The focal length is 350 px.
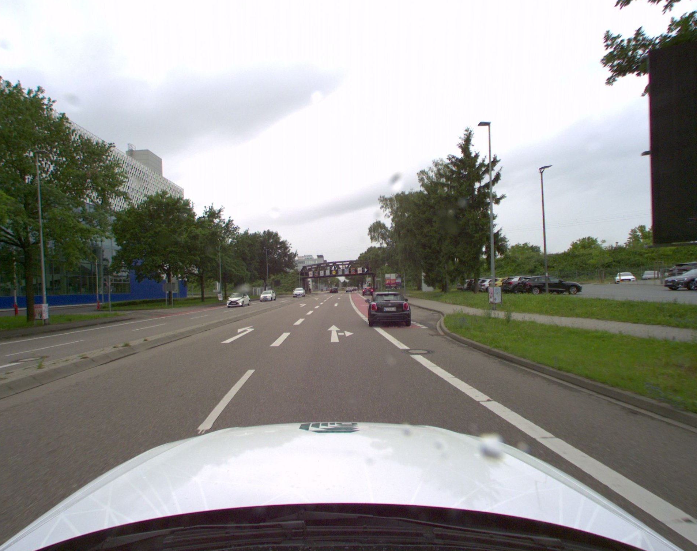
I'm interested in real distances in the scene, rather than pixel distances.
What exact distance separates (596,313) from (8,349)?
817 inches

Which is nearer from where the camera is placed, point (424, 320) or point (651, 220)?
point (651, 220)

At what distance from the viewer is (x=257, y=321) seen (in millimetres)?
16987

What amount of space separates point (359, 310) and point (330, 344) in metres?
14.6

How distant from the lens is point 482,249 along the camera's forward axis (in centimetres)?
2794

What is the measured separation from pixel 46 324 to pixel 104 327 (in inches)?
186

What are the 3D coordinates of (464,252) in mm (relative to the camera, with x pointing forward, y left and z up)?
(27560, -8659, 1693)

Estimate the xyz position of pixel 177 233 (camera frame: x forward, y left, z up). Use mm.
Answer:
(41874, 20884, 4998)

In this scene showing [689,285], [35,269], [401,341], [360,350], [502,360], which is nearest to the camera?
[502,360]

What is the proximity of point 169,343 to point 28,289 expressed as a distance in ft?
69.3

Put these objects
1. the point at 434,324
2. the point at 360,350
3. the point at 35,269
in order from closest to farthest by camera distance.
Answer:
the point at 360,350
the point at 434,324
the point at 35,269

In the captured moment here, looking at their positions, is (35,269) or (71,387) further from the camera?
(35,269)

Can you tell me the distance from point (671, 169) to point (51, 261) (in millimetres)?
27590

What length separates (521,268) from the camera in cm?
6983

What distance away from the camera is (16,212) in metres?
19.2

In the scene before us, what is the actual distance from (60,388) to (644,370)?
8.90 metres

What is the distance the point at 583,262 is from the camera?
64328mm

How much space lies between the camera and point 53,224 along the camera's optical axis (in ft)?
76.2

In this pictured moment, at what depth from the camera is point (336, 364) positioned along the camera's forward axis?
23.5ft

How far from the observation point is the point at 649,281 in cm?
3640

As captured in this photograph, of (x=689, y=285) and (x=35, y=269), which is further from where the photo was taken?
(x=689, y=285)

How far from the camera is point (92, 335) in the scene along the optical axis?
13834 mm

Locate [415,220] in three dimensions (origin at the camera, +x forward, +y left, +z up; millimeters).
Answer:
(37705, -6812, 5554)
